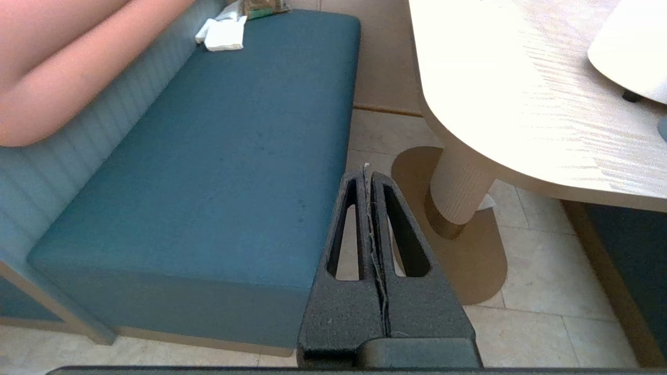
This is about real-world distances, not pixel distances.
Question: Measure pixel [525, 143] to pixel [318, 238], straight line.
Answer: 384 millimeters

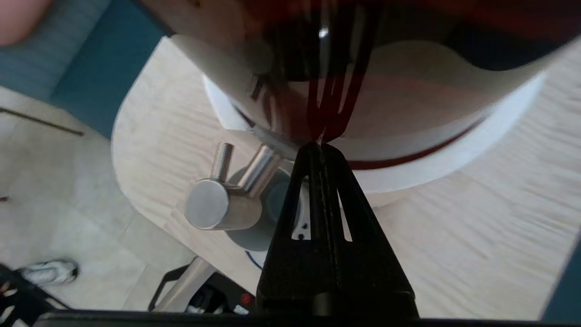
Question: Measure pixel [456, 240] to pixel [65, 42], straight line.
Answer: 1197 millimeters

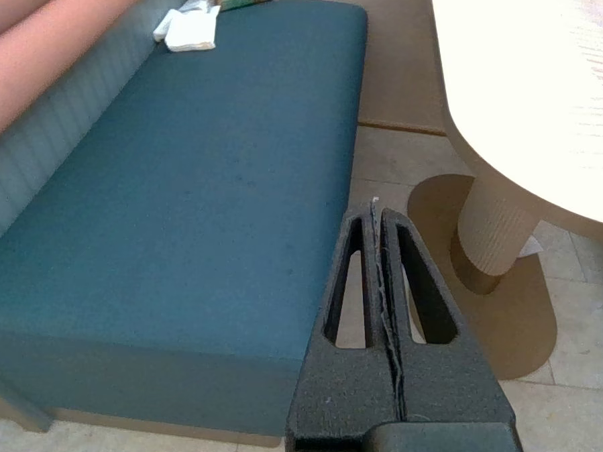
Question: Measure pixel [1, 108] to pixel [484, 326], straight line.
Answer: 1064 millimeters

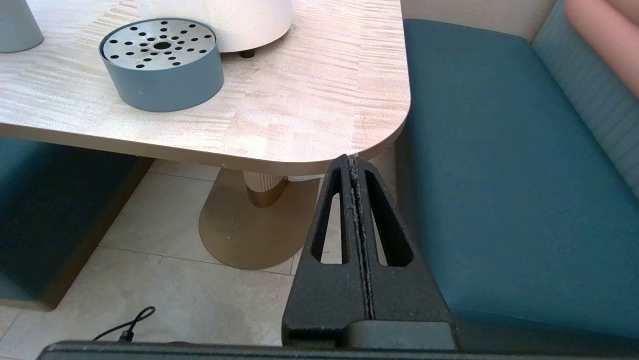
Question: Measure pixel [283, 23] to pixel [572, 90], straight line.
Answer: 1069 millimeters

